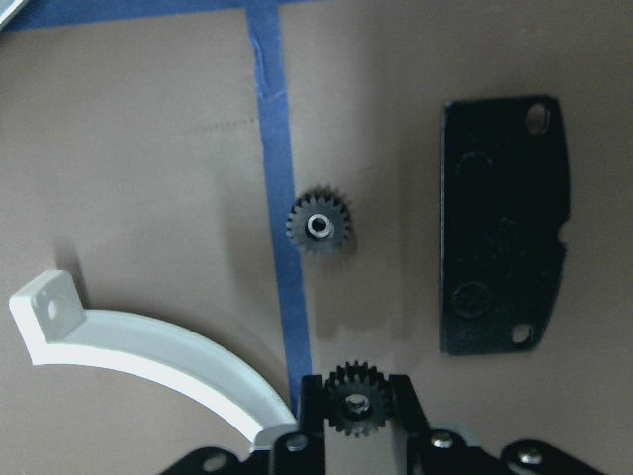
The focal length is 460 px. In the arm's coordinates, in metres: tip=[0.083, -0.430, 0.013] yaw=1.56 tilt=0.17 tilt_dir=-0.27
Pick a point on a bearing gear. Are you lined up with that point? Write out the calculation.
Bearing gear: at (356, 409)
Spot straight below the gripper: (354, 403)
Error right in the image: about 0.000 m
Error up in the image: about 0.009 m
Image right, in the arm's axes = (cos(yaw), sin(yaw)) = (cos(1.56), sin(1.56)) = (0.011, 1.000)
Image up, in the arm's axes = (-sin(yaw), cos(yaw)) = (-1.000, 0.011)
Move = error right * image right + error up * image up = 0.000 * (0.011, 1.000) + 0.009 * (-1.000, 0.011) = (-0.009, 0.000) m
Goal = tip + move = (0.083, -0.430) + (-0.009, 0.000) = (0.074, -0.430) m
Distance to move = sqrt((-0.009)^2 + 0.000^2) = 0.009 m
Lined up (within 0.02 m)? 0.009 < 0.02, so yes
